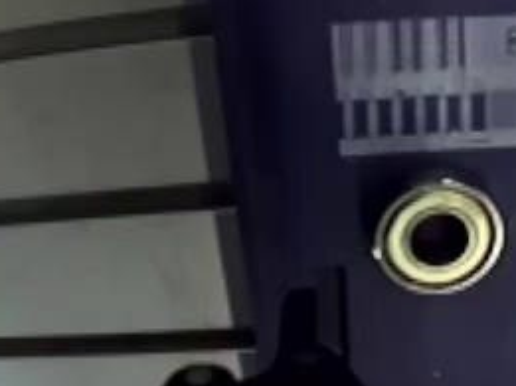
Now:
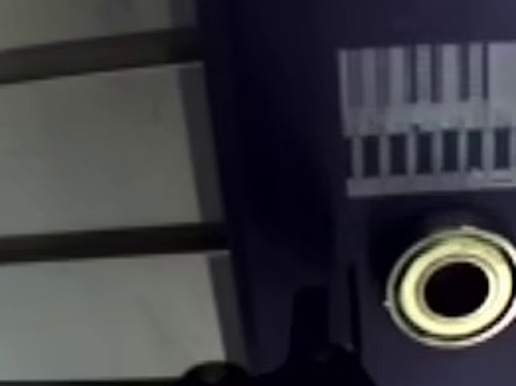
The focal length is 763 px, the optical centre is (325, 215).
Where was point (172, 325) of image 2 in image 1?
[181, 278]
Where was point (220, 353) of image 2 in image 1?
[225, 306]
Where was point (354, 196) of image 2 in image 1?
[347, 155]
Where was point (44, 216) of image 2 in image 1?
[64, 178]
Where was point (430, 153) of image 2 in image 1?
[413, 116]
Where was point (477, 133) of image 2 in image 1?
[455, 98]
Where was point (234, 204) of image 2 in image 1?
[240, 166]
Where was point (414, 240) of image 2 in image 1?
[399, 193]
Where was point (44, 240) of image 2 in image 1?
[62, 201]
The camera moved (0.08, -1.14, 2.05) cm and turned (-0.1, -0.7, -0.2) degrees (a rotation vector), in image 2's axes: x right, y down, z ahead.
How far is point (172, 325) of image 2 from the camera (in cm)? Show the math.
Same point in image 1: (181, 278)
Lens distortion: small
With the camera's turn undone = (181, 278) rotated by (0.1, 0.7, 0.2) degrees = (190, 276)
Shift in y = 276 − 325 = -49 px
Pixels from centre = 276 − 215 = 61 px
Depth = (focal length × move down − pixels from centre × move ahead) ÷ shift = (763 × (-1.14) − 61 × 2.05) ÷ (-49) = (-869.82 − 125.05) ÷ (-49) = -994.87 ÷ (-49) = 20.3 cm
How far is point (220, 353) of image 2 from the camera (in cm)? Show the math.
Same point in image 1: (225, 306)
Lens distortion: small
With the camera's turn undone = (225, 306) rotated by (0.1, 0.7, 0.2) degrees = (234, 304)
Shift in y = 304 − 353 = -49 px
Pixels from centre = 304 − 215 = 89 px
Depth = (focal length × move down − pixels from centre × move ahead) ÷ shift = (763 × (-1.14) − 89 × 2.05) ÷ (-49) = (-869.82 − 182.45) ÷ (-49) = -1052.27 ÷ (-49) = 21.5 cm
